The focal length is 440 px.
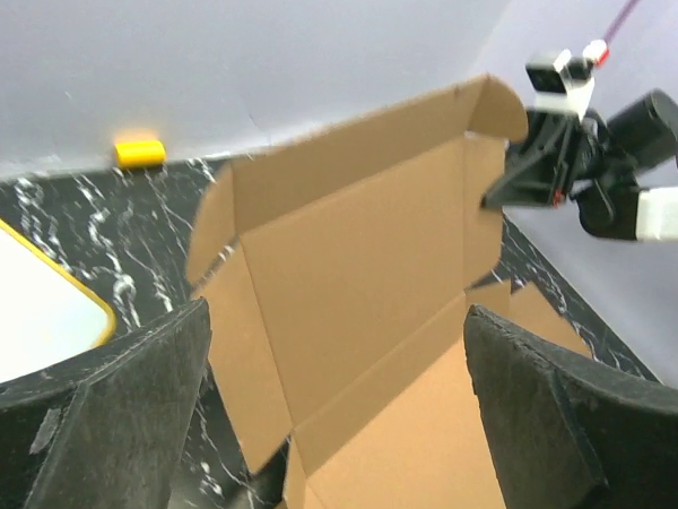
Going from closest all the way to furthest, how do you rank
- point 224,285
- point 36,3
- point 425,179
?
point 224,285 < point 425,179 < point 36,3

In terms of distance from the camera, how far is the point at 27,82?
1.561 ft

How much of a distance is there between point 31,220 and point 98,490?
51.8cm

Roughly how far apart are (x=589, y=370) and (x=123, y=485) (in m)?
0.099

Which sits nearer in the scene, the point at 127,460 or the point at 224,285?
the point at 127,460

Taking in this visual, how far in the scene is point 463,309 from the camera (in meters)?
0.516

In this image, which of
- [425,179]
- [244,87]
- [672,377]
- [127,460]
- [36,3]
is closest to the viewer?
[127,460]

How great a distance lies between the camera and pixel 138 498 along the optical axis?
9.8 cm

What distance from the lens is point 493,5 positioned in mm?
797

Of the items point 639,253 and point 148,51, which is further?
point 639,253

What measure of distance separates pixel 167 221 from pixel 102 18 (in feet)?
0.758

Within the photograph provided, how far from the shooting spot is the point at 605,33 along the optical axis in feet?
2.282

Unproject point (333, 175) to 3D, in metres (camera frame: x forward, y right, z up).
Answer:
(0.313, -0.004, 0.055)

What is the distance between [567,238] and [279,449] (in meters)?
0.644

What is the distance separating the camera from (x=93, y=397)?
0.080 m

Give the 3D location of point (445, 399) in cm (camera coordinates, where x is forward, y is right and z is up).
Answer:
(48.5, 11.7, -16.0)

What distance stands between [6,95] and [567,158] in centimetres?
60.6

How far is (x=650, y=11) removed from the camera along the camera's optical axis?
64.5 cm

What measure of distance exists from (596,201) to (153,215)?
20.86 inches

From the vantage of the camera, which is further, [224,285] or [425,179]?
[425,179]

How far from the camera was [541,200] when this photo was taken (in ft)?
1.574

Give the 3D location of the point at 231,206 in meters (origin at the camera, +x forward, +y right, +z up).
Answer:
(0.260, -0.063, 0.028)

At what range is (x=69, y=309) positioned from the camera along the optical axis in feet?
1.306
